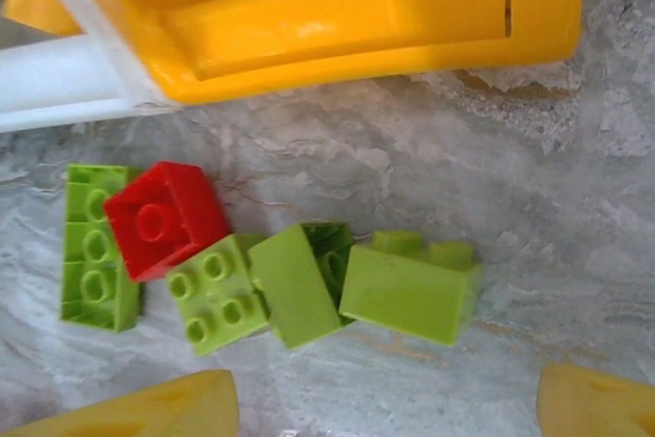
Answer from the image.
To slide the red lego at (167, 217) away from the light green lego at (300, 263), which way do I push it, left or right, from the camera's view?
left
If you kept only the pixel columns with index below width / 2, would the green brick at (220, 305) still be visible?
yes
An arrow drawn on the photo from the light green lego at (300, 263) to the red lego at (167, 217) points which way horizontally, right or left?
left
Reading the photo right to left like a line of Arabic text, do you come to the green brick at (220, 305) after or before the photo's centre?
after
